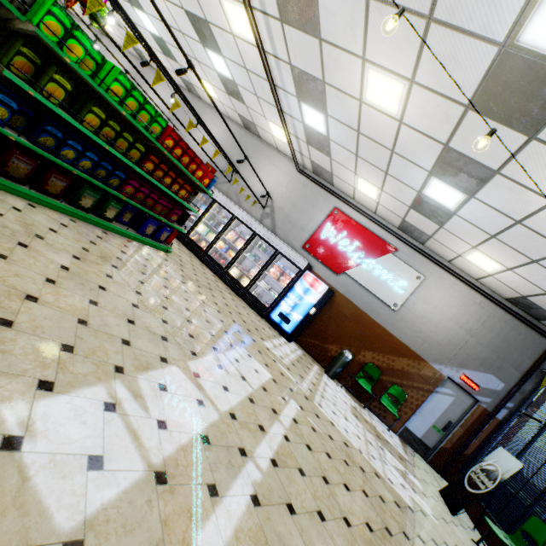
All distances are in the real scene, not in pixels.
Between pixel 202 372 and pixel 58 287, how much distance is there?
180 centimetres

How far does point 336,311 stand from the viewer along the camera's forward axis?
894 centimetres

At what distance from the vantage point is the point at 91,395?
200 cm

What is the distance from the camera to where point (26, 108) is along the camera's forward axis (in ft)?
11.8

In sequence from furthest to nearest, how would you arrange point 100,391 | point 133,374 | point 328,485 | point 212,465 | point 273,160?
point 273,160 > point 328,485 > point 133,374 > point 212,465 > point 100,391

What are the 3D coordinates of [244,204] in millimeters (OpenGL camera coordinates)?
(-1094, 2630, -10453)

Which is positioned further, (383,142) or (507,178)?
(383,142)

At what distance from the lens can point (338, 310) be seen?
8.94 metres

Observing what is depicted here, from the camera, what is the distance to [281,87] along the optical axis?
21.9ft

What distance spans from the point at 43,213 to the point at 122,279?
4.94 feet

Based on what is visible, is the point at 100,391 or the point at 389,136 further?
the point at 389,136

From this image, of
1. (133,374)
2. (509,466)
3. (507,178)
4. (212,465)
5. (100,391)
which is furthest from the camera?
(509,466)

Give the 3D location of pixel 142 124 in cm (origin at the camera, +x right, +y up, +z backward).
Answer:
(-220, 250, -459)

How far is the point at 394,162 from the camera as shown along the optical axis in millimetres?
6047

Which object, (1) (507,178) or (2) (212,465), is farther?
(1) (507,178)

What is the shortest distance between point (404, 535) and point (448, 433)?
17.9 ft

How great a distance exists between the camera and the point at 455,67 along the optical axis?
3504 mm

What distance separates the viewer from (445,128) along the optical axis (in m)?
4.37

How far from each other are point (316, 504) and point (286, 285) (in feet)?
20.9

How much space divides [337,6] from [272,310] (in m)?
7.25

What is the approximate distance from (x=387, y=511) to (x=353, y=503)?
866mm

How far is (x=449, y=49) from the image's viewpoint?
337 centimetres

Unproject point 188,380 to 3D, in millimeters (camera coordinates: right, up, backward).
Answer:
(-936, -1181, -3012)
